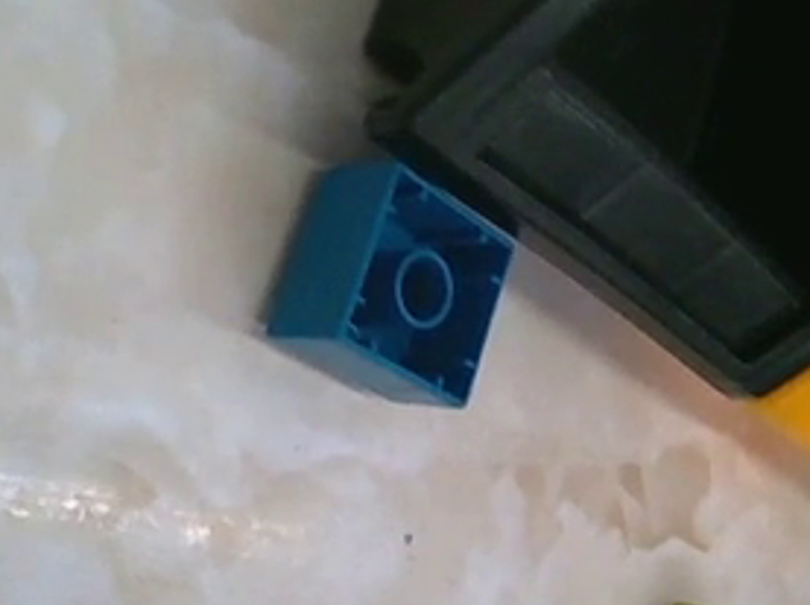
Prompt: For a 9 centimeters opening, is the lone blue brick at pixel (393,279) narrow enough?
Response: yes

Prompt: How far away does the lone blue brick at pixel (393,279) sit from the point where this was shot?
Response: 19 centimeters

